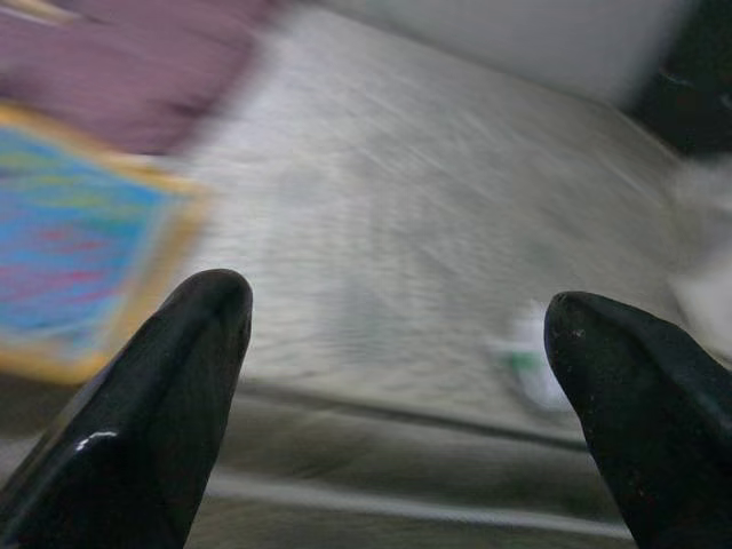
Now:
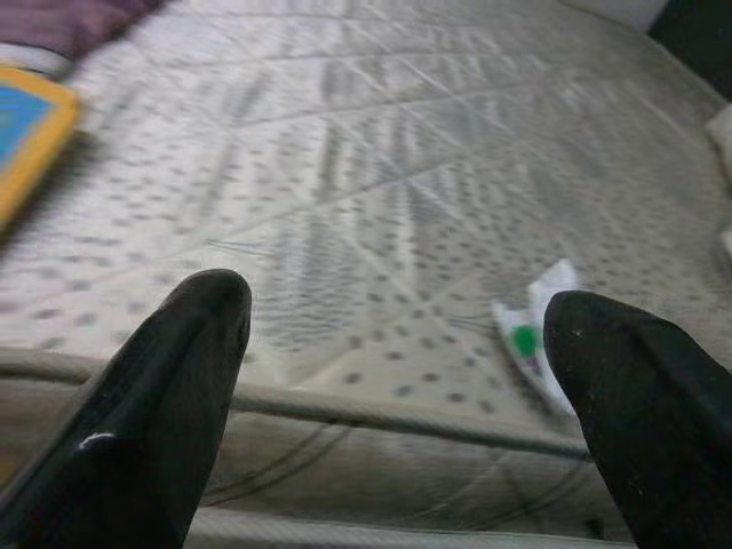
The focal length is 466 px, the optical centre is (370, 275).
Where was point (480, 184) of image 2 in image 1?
[476, 246]
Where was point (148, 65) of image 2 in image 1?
[219, 157]
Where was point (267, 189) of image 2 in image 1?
[316, 252]
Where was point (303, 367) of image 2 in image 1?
[354, 378]
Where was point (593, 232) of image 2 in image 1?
[567, 283]
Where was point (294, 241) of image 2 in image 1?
[339, 290]
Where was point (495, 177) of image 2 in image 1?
[488, 240]
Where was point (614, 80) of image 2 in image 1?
[589, 153]
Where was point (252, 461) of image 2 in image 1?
[321, 443]
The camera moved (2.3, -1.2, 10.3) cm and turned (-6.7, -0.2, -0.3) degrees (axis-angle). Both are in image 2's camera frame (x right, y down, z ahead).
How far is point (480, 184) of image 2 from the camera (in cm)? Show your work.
In image 1: (476, 246)
Lens distortion: small
Without the rotation = (476, 246) rotated by (6.7, 0.2, 0.3) degrees = (480, 191)
Disparity in y = 191 − 184 = 7 px, too small to triangulate
Depth by eye ≈ 42.0 cm
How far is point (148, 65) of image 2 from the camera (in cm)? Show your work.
In image 1: (219, 157)
Lens distortion: small
Without the rotation = (219, 157) rotated by (6.7, 0.2, 0.3) degrees = (216, 96)
Disparity in x = 216 − 148 = 68 px
Pixels from centre = 216 − 370 = -154 px
Depth = (focal length × move right − pixels from centre × move ahead) / disparity = (466 × 2.3 − (-154) × 10.3) / 68 = (1071.8 − (-1586.2)) / 68 = 2658 / 68 = 39.1 cm
